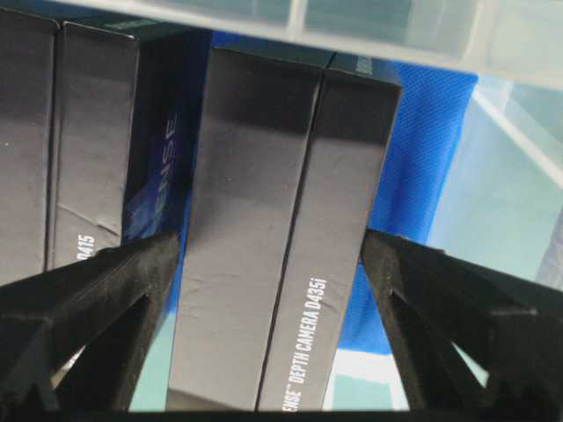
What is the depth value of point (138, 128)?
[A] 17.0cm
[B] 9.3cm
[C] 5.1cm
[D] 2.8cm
[A] 17.0cm
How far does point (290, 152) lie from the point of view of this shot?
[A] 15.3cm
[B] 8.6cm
[A] 15.3cm
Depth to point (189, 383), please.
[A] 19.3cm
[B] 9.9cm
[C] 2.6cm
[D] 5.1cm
[A] 19.3cm
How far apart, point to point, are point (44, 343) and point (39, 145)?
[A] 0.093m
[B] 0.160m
[A] 0.093m
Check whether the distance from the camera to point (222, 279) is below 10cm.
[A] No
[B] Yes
[A] No
